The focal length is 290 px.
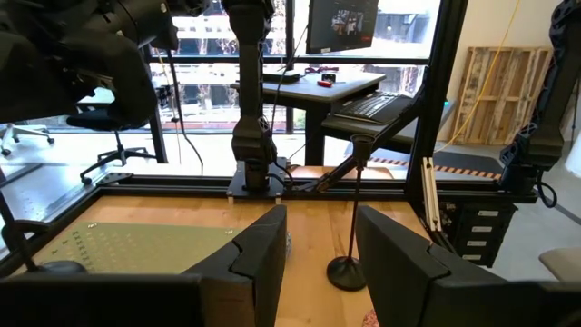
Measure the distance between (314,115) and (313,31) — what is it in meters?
0.28

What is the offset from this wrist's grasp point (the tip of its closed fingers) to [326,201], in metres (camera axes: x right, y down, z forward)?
(0.067, 0.063, 0.580)

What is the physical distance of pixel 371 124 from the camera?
3.261ft

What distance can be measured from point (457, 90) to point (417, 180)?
3497 millimetres

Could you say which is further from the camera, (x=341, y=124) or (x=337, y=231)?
(x=341, y=124)

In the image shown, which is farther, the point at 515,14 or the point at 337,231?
the point at 515,14

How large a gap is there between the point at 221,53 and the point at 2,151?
94.77 inches

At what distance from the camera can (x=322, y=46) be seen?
107.4 cm

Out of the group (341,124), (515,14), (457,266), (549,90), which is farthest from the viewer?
(515,14)

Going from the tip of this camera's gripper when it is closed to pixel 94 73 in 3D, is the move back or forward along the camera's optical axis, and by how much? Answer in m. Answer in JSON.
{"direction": "forward", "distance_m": 0.085}

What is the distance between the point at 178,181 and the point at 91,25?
55.9 centimetres

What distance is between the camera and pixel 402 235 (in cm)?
7.9

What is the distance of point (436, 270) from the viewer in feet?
0.20

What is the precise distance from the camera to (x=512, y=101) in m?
3.50

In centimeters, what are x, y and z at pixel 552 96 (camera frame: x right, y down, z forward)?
(50.6, -13.6, 56.8)

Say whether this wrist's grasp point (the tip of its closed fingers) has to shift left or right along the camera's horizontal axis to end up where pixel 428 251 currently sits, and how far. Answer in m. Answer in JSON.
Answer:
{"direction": "right", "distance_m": 0.022}

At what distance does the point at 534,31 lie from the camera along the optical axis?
3281mm

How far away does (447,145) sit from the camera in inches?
133.36

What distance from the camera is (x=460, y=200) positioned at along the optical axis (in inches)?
27.20

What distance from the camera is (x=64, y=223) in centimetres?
57.2

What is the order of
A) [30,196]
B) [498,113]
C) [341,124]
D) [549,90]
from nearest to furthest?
[549,90] → [341,124] → [30,196] → [498,113]

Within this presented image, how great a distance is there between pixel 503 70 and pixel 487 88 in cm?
25.3

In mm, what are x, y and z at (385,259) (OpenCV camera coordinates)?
(25, 25, 79)

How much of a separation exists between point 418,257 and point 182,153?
3.07m

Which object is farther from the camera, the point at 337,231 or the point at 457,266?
the point at 337,231

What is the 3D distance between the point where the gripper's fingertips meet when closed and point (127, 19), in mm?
241

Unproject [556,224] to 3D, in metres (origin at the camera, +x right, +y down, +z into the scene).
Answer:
(1.887, 0.420, 2.088)
